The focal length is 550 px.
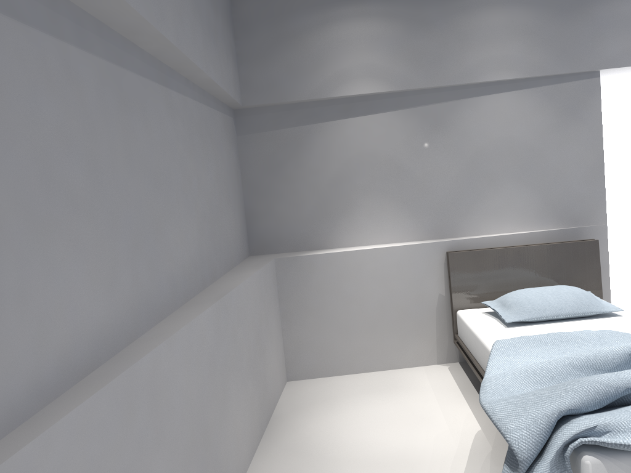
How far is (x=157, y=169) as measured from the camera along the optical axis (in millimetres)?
2285

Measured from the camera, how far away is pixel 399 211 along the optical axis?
4.05 meters

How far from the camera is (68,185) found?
5.05ft

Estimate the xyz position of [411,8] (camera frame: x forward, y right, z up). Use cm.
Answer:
(384, 68, 160)

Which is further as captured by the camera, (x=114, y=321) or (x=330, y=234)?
(x=330, y=234)

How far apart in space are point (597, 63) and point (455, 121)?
41.2 inches

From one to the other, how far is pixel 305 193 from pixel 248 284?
3.96 ft

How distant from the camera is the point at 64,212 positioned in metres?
1.51

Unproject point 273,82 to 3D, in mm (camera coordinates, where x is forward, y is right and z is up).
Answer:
(3911, -298, 1100)

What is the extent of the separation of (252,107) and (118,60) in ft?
6.88

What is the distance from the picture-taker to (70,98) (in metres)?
1.60

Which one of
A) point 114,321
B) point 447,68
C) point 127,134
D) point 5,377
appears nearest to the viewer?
point 5,377

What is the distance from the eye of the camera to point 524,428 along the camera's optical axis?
1859mm

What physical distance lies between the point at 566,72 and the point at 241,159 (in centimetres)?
241

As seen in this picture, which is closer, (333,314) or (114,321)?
(114,321)

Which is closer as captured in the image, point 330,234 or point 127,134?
point 127,134

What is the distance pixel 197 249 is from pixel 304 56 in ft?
6.01

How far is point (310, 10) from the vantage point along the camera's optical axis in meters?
3.86

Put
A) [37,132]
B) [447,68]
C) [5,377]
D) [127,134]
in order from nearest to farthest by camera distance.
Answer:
[5,377] → [37,132] → [127,134] → [447,68]

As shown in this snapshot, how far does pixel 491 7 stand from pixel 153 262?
3038mm

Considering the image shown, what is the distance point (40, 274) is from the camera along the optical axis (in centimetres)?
137

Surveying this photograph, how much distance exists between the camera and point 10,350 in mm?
1223

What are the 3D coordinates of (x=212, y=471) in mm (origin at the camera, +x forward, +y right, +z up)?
(2224, -418, -957)
